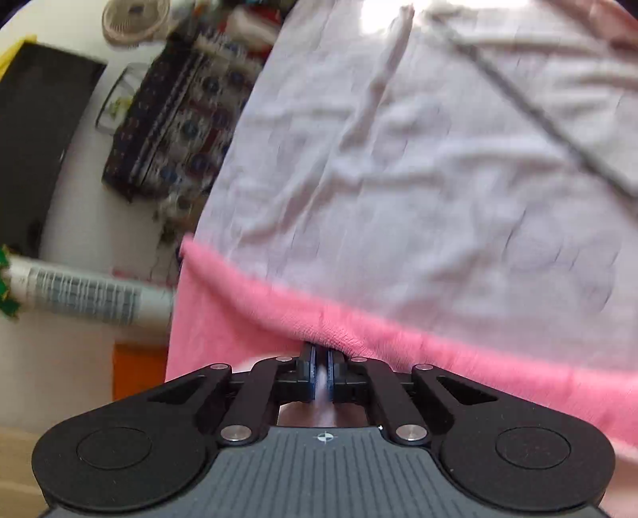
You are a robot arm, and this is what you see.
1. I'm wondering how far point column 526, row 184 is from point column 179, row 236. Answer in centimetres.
135.9 cm
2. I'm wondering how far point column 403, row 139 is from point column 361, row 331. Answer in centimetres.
11.2 cm
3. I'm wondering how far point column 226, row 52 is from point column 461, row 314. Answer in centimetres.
127.2 cm
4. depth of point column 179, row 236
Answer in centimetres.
123.2 cm
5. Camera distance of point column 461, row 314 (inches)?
4.6 in
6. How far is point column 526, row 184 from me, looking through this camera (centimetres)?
10.9 cm
